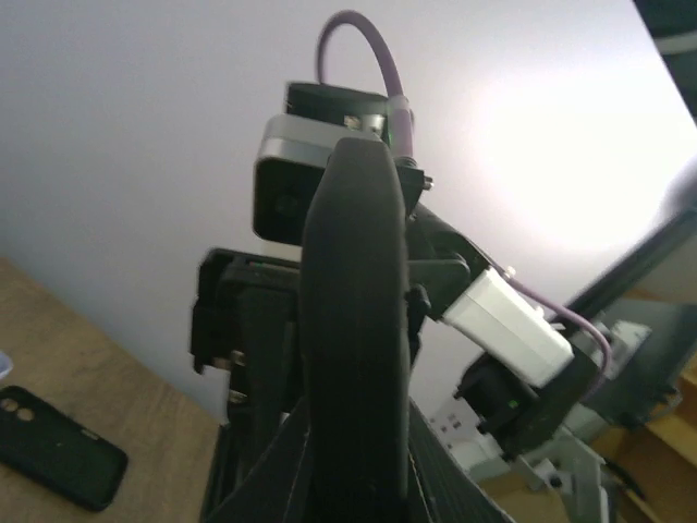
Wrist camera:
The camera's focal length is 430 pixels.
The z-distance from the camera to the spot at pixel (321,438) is 2.2 inches.
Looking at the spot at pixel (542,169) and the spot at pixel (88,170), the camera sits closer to the spot at pixel (88,170).
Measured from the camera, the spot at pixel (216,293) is 7.3 inches away.
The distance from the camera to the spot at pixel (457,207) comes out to 27.9 inches.
